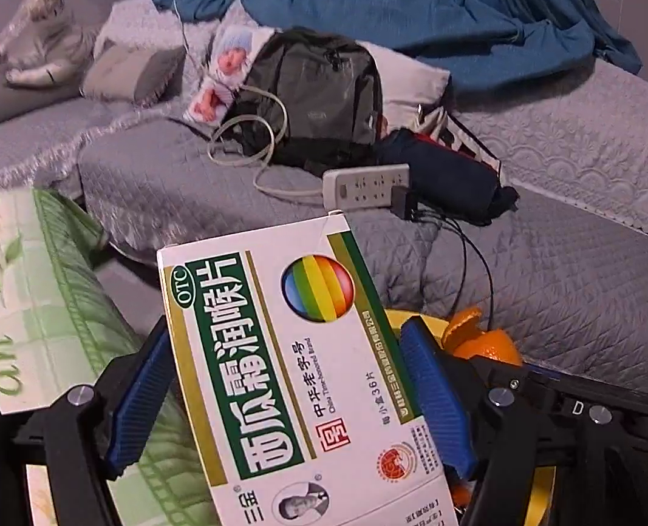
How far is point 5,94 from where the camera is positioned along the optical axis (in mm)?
1058

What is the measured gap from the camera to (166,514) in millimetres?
167

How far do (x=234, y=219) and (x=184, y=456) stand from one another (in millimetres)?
559

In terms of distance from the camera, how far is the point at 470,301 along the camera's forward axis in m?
0.636

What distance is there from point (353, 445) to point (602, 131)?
4.087 ft

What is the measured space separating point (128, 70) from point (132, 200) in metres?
0.829

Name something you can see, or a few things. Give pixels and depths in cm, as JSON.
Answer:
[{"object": "white medicine box", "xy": [293, 375], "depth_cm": 9.9}]

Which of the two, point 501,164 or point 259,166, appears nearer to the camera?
point 259,166

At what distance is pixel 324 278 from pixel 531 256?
0.692 meters

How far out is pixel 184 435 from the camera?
10.05 inches

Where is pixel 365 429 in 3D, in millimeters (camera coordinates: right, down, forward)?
(12, 47, 98)

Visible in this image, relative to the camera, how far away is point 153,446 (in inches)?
8.30

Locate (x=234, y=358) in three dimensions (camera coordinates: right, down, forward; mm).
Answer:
(-24, 26, 98)

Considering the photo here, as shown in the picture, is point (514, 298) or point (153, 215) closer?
point (514, 298)

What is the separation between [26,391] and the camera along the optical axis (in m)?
0.194

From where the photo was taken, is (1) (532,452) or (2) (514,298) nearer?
(1) (532,452)

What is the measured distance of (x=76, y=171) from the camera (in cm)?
90.6

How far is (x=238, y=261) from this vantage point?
11.3cm
